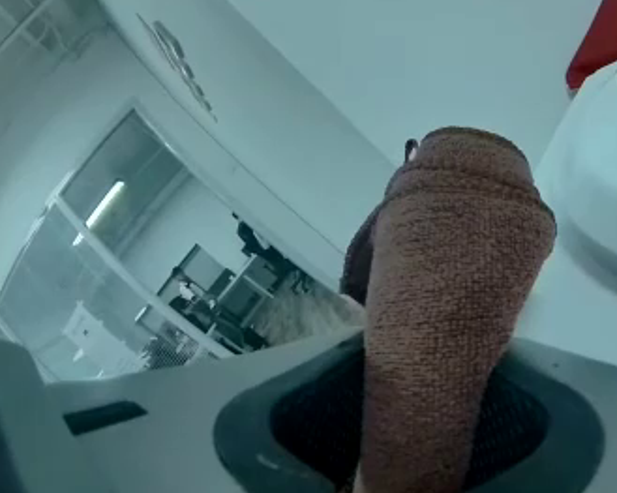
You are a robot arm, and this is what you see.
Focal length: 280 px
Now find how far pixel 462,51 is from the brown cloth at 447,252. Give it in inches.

about 14.6 in

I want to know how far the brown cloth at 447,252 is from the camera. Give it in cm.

about 6.5 cm

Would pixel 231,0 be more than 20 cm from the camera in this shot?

yes

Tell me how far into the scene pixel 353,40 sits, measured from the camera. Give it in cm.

about 26.3 cm

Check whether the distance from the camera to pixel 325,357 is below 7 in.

yes

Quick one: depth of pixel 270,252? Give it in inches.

about 154.2 in

